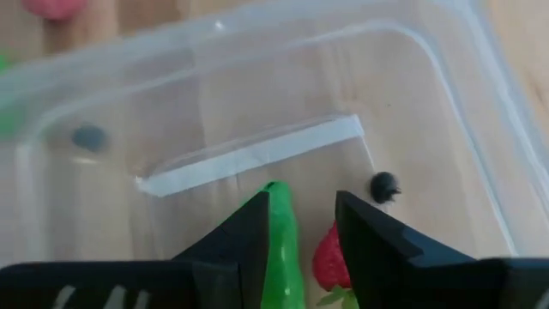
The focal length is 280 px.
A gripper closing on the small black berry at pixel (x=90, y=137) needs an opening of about 1.4 centimeters.
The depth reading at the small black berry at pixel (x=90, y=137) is 15.3 centimeters.
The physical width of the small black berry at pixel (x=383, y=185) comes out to 1.4 centimeters.
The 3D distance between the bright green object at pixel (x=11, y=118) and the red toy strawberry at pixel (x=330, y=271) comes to 18.8 centimeters.
